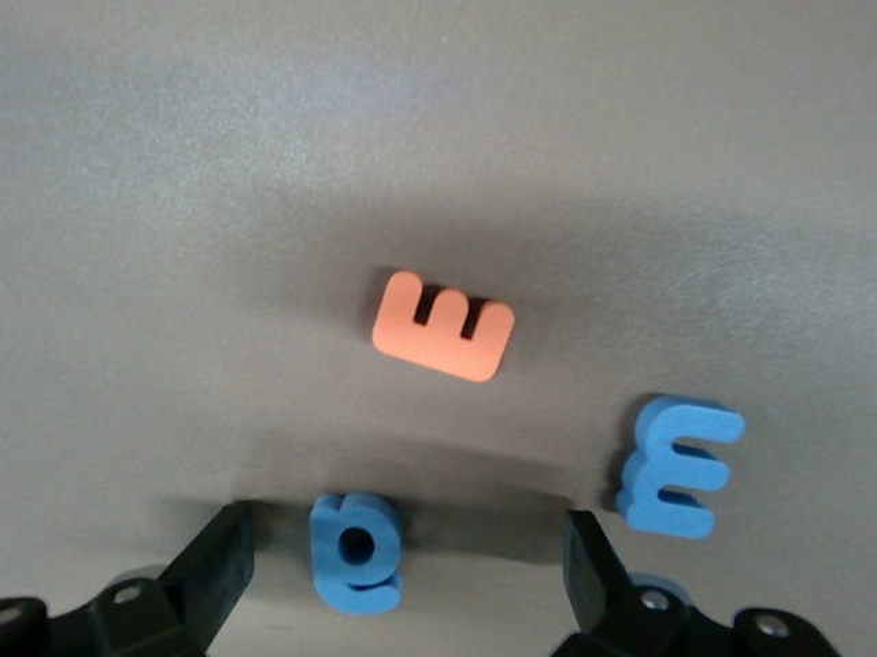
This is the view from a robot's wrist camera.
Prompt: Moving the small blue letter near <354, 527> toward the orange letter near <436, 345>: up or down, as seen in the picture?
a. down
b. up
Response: b. up

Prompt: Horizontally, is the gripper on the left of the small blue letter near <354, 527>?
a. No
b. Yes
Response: a. No

